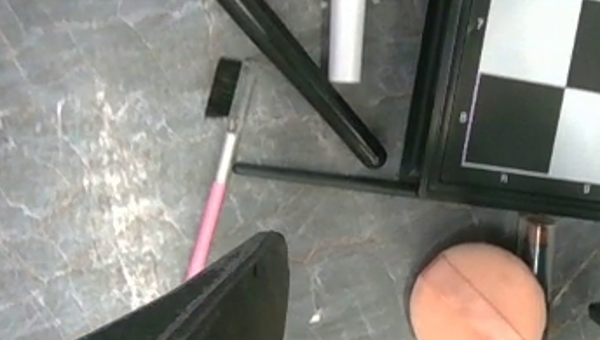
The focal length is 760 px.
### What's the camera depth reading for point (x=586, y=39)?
Approximately 276 mm.

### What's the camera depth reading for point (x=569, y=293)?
Approximately 335 mm.

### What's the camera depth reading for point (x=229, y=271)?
Approximately 122 mm.

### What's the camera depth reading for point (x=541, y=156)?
Approximately 284 mm.

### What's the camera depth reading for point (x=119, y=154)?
Approximately 312 mm.

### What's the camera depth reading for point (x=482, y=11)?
Approximately 273 mm.

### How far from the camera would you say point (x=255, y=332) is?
Approximately 127 mm.

